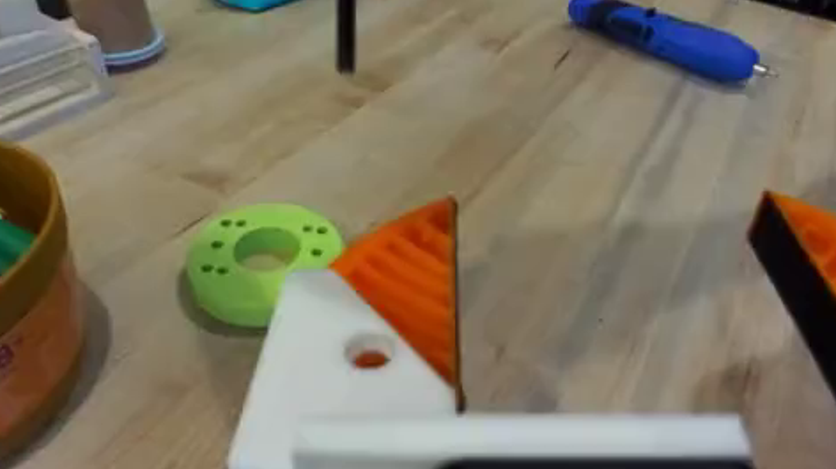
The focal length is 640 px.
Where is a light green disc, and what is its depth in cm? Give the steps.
Location: (268, 239)
Edges: (203, 307), (304, 208)
Span in the image = √((304 − 203)² + (307 − 208)²) = 141 px
True span ≈ 8.5 cm
Distance from the camera = focal length × true span ÷ span in the image = 640 × 8.5 ÷ 141 = 38.6 cm
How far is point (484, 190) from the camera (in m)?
0.470
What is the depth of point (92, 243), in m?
0.390
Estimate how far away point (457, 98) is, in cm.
57.2
